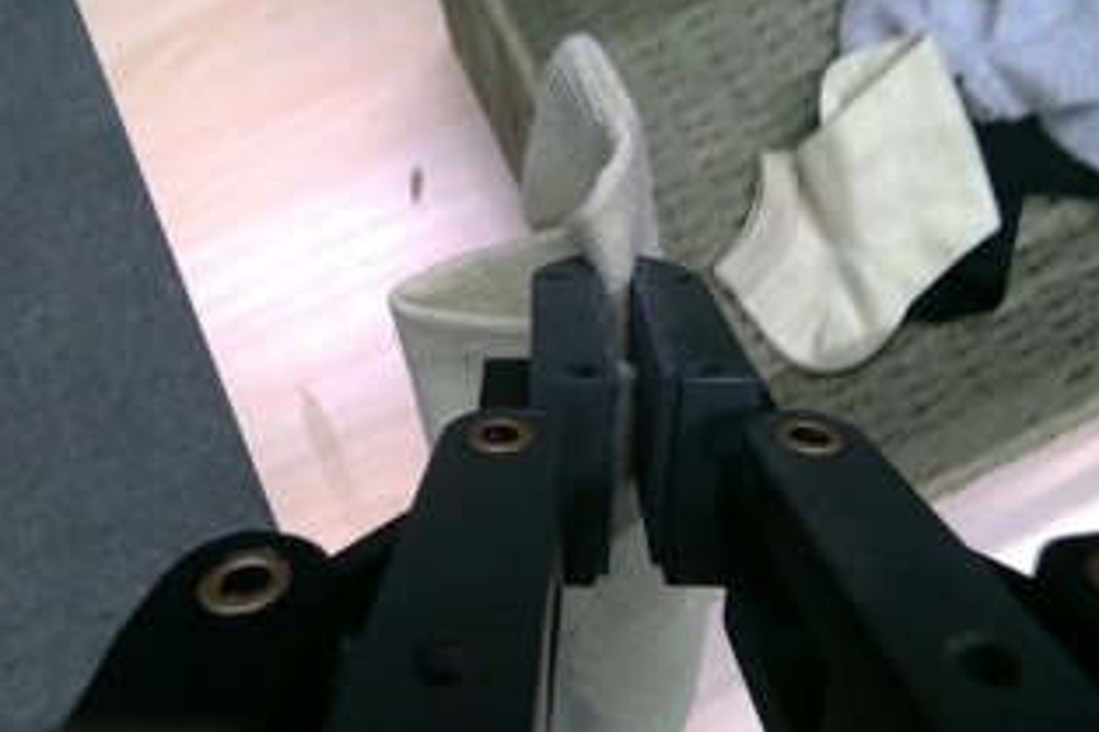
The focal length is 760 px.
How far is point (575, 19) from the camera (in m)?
0.35
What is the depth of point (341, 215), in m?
0.34
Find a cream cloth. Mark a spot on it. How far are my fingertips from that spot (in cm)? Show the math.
Where the fingertips would meet: at (627, 336), depth ~ 11.2 cm
Cream cloth: at (876, 208), depth ~ 30.8 cm
Ahead = object depth - fingertip depth = 30.8 - 11.2 = 19.6 cm
Right of the fingertips ~ 11.9 cm
Down from the fingertips ~ -4.8 cm
Total distance = sqrt(ahead**2 + right**2 + down**2) = sqrt(19.6**2 + 11.9**2 + (-4.8)**2) = 23.4 cm
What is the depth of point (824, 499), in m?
0.07
